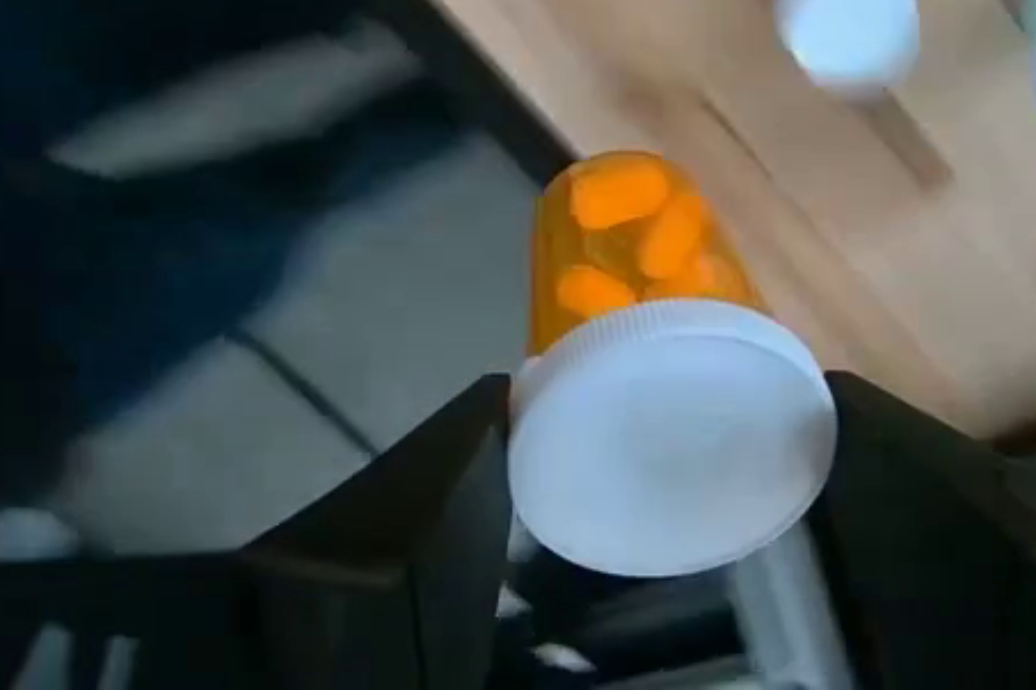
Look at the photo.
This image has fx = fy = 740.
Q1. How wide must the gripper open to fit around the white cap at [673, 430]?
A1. 1.7 inches

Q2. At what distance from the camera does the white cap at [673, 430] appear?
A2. 3.7 inches

